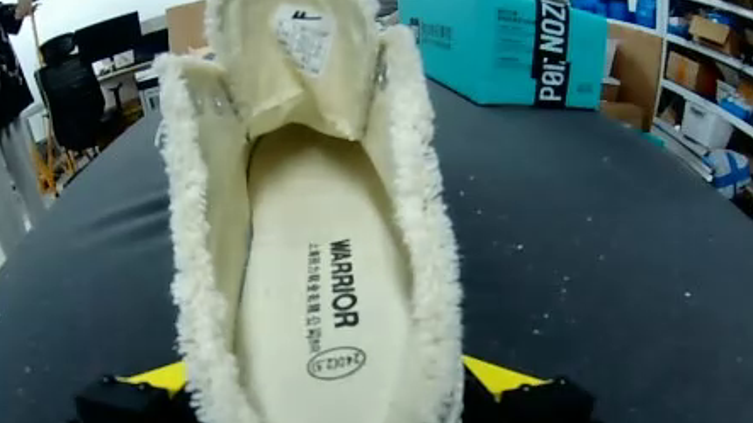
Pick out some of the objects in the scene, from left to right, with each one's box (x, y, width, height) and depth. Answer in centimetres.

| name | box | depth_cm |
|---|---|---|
| black office chair | [36, 34, 90, 119] | 178.1 |
| black computer monitor | [73, 12, 68, 53] | 225.1 |
| brown cardboard box | [165, 0, 42, 54] | 142.7 |

